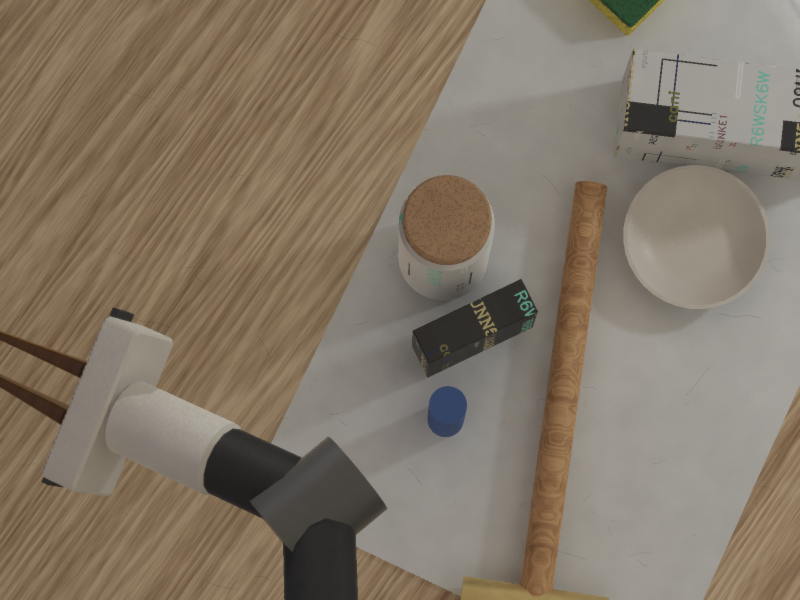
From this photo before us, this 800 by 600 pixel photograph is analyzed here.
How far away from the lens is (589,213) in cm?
193.4

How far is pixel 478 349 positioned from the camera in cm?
191.8

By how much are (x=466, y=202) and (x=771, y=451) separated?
1.064ft

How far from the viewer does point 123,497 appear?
1922 millimetres

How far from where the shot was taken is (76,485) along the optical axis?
1.563m

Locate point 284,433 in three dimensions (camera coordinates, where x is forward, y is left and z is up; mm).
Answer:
(1929, 88, -102)

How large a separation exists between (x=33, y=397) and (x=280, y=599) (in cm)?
38.2

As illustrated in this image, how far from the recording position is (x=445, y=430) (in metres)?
1.889

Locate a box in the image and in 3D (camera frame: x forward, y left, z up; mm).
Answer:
[474,328], at (1869, -55, -21)

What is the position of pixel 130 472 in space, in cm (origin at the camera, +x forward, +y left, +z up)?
(192.6, 20.6, -13.2)

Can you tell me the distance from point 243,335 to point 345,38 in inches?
9.82

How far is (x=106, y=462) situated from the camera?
5.200 feet

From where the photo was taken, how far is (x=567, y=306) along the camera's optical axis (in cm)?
192.3

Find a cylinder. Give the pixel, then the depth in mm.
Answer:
[446, 411], 1852 mm

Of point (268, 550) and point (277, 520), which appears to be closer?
point (277, 520)

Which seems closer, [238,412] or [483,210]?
[483,210]

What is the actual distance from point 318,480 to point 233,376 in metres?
0.449

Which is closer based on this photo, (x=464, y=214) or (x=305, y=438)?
(x=464, y=214)

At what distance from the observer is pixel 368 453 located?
1.927m
